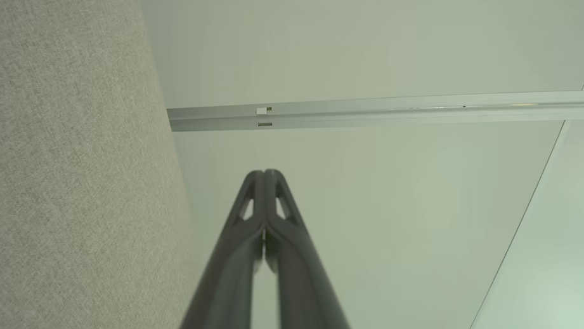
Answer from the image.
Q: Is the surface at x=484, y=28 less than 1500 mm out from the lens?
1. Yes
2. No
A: 1
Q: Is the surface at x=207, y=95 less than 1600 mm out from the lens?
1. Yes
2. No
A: 1
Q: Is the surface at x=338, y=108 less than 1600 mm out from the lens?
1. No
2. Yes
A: 2
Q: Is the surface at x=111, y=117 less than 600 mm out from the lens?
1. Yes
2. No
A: 1
